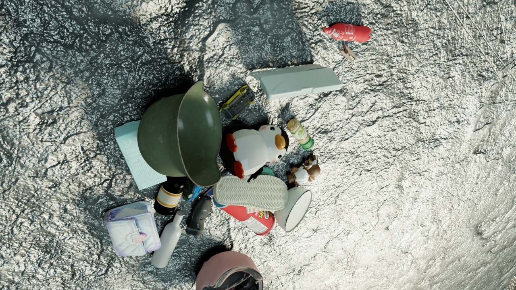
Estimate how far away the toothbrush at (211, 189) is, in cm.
108.0
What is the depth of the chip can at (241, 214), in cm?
113.4
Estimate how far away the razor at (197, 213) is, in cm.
109.1
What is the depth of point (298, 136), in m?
1.060
